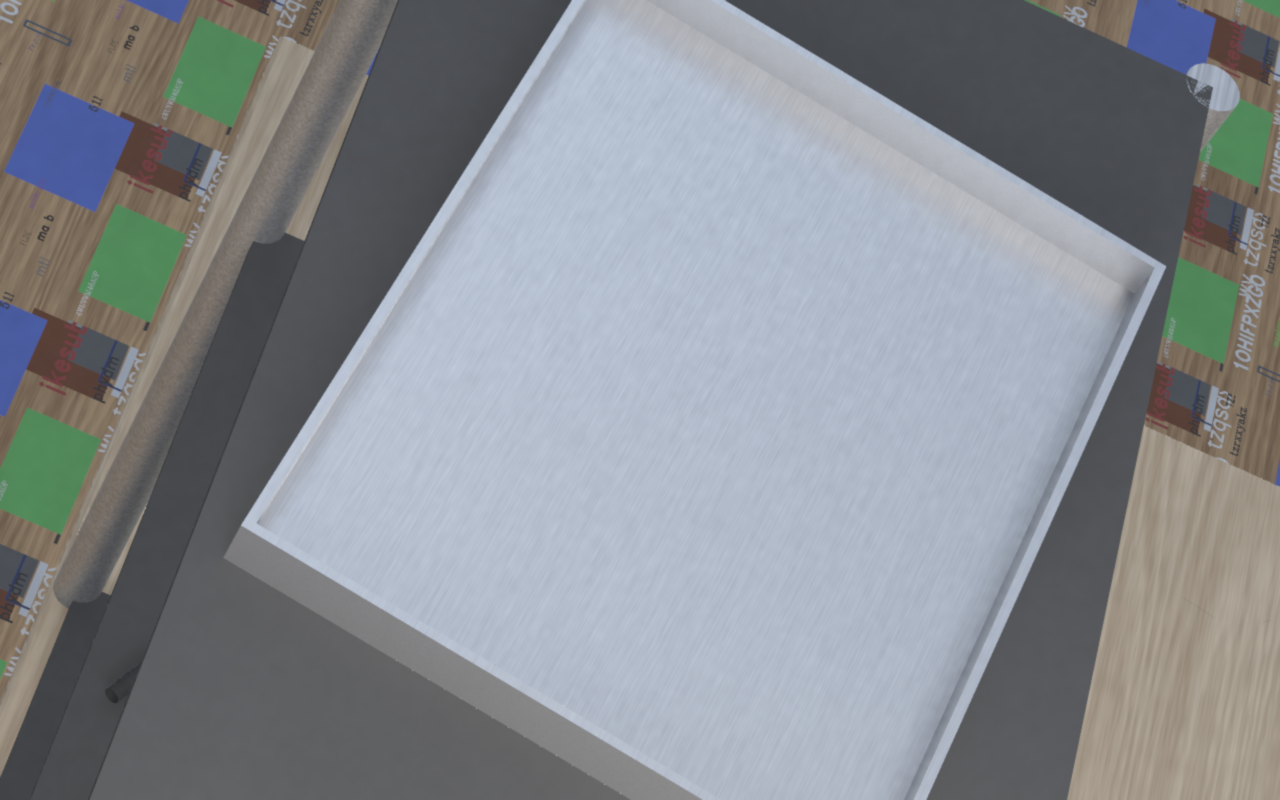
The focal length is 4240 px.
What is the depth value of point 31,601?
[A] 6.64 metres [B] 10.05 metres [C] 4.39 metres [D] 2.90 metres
[D]
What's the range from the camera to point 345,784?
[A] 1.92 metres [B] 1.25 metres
[B]
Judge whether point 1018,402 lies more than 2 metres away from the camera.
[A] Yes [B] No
[B]
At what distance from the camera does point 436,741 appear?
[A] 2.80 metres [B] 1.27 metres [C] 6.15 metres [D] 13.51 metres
[B]
